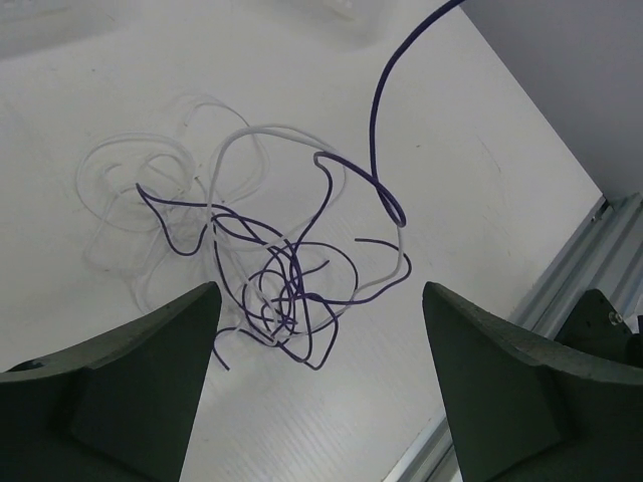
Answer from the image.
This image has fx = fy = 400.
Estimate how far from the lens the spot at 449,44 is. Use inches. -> 18.4 in.
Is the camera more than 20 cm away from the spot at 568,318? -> Yes.
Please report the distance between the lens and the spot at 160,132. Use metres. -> 0.288 m.
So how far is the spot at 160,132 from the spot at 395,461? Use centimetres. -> 29.4 cm.
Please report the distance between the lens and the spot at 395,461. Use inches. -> 11.0 in.
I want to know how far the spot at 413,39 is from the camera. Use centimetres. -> 43.9 cm.
